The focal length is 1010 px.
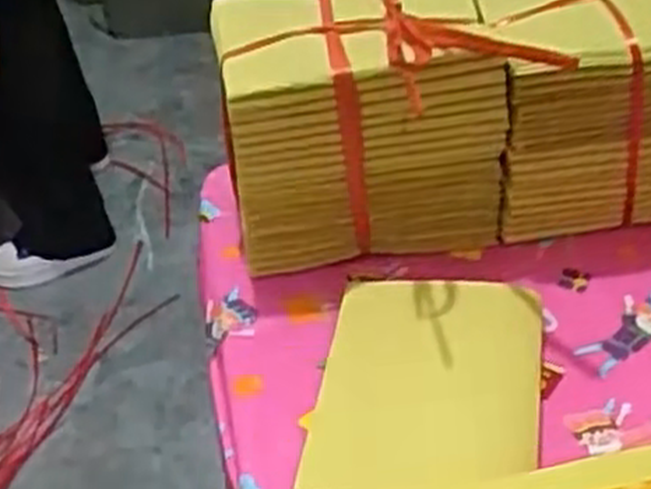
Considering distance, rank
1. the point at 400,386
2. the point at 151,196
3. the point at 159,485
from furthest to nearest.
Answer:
the point at 151,196, the point at 159,485, the point at 400,386

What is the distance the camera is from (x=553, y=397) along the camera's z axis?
0.540 meters

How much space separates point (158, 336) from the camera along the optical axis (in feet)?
5.553

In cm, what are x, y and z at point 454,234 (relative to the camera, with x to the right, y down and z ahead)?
(8.2, -0.7, 63.3)

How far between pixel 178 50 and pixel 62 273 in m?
0.757

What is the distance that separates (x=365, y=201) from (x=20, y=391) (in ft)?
3.855

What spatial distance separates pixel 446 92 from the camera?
56.4 centimetres

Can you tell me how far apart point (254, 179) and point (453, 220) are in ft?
0.421

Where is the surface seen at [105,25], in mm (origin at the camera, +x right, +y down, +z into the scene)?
(-539, -536, 2480)

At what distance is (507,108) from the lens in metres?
0.580

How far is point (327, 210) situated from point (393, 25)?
117mm

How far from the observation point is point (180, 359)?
1.632 meters

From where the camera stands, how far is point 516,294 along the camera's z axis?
1.872ft

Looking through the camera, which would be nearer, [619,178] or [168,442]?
[619,178]

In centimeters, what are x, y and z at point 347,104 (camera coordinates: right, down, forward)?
(1.2, -7.9, 56.3)

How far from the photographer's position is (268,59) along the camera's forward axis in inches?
22.46

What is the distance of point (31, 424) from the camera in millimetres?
1544

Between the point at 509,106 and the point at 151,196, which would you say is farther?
the point at 151,196

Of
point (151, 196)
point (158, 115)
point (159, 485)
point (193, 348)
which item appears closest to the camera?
point (159, 485)

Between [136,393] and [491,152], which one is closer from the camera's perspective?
[491,152]

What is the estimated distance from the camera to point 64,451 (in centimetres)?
150.5

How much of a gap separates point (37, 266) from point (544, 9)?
54.17 inches

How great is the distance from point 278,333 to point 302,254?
0.061m
